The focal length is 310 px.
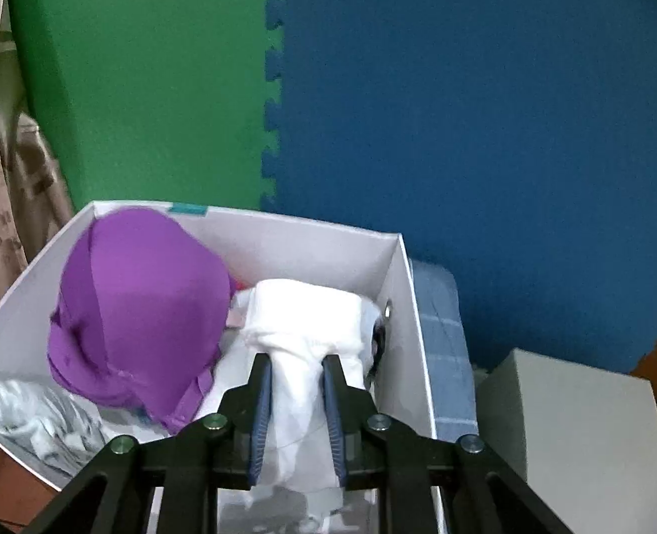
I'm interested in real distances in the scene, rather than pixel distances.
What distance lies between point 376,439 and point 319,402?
46 millimetres

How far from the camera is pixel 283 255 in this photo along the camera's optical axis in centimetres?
25.3

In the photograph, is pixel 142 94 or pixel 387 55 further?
pixel 142 94

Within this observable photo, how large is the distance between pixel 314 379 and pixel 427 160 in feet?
0.96

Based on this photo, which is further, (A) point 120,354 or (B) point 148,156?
(B) point 148,156

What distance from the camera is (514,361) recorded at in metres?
0.36

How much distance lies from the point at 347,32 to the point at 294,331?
0.977 ft

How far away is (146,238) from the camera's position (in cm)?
16.9

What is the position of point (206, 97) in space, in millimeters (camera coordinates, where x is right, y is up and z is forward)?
(-157, 230, 346)

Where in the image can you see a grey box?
(572,440)

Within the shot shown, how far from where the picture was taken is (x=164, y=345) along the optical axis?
15.7cm

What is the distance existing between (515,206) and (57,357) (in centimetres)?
46.3

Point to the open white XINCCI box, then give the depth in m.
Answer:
(395, 275), 0.240 m

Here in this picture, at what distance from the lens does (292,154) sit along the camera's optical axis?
37.2 cm

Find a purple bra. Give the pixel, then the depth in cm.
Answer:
[140, 314], 15.0 cm

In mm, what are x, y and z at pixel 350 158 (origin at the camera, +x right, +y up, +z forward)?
(28, 129, 353)

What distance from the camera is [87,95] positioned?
36.1cm

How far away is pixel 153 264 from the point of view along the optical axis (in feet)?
0.54

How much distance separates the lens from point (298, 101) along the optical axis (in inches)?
12.76

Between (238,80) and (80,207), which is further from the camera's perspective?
(80,207)
